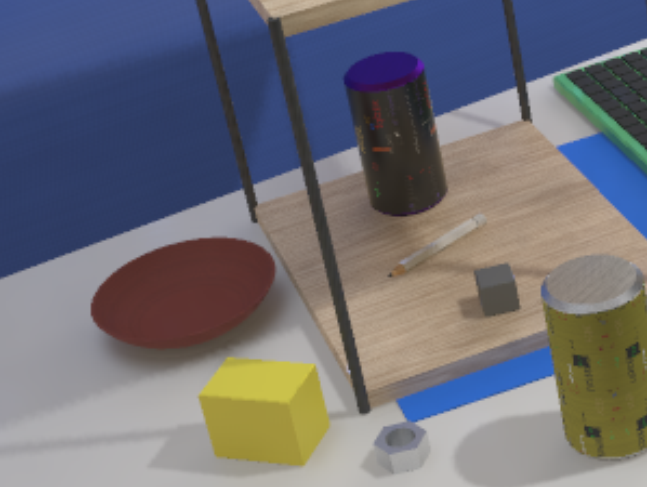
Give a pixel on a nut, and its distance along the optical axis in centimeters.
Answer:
(401,446), 119.4 centimeters

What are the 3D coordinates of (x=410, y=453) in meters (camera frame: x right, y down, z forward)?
(0.058, 0.139, 1.190)

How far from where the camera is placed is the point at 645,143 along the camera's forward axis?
1.48 m

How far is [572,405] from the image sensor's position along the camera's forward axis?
114.9cm

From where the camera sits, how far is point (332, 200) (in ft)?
4.95

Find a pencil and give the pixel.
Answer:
(440, 245)

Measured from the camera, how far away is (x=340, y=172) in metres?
1.59

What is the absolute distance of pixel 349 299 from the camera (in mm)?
1367

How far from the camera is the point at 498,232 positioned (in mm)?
1408

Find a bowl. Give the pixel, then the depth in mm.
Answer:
[185,293], 1451 mm

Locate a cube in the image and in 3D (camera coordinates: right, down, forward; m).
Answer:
(496,291), at (0.126, 0.035, 1.296)

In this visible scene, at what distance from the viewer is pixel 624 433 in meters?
1.15

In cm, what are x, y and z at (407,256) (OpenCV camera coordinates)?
(6.6, 1.0, 140.5)

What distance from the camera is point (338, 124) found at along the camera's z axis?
1867 millimetres
